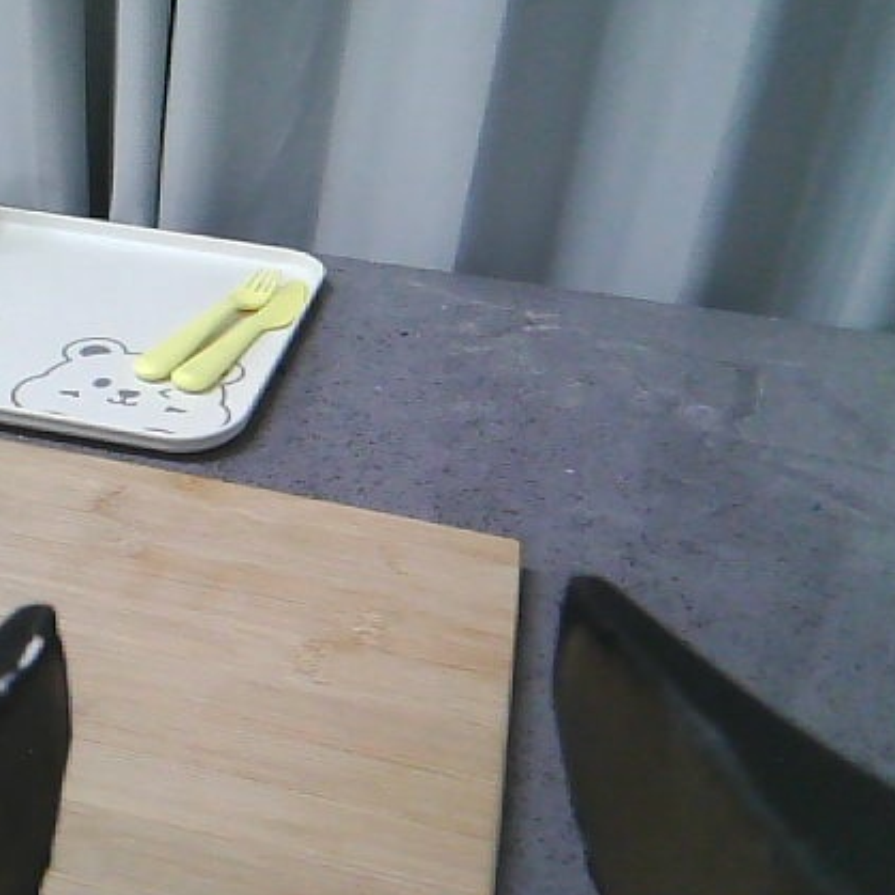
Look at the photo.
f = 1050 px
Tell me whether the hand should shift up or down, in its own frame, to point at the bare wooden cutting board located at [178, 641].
down
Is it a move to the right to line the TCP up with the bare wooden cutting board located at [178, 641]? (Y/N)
N
